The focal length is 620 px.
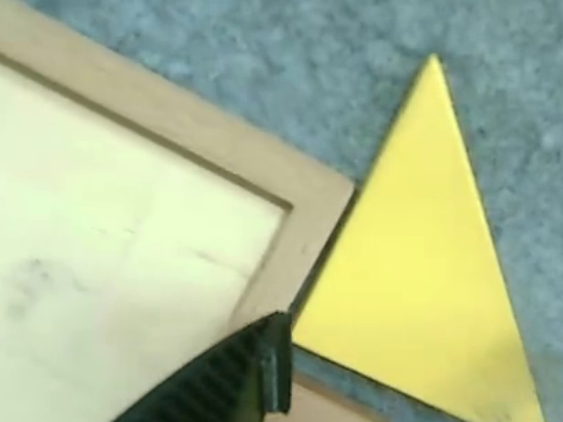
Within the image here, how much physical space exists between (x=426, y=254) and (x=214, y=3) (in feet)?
0.225

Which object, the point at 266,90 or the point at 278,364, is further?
the point at 266,90

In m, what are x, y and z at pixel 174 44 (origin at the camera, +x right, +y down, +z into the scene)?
(-0.022, -0.035, 0.132)

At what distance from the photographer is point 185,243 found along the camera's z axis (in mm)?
138

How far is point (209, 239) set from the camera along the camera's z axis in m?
0.138

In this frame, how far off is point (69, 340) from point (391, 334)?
2.85 inches

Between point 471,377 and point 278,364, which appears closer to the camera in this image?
point 278,364

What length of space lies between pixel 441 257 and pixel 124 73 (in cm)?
7.5

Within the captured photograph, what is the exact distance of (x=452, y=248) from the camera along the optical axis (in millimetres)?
131

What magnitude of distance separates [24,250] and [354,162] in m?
0.074

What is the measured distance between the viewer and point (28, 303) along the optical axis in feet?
0.468

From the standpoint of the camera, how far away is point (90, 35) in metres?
0.132

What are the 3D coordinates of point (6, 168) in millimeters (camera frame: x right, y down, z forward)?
(-58, -9, 136)

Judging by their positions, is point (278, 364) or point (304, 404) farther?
point (304, 404)

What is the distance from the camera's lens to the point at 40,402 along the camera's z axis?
5.82 inches

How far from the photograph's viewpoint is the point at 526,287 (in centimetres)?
14.0

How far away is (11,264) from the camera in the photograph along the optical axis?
14.1cm

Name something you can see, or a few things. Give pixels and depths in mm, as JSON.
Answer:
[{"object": "yellow triangle", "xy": [424, 256], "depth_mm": 131}]
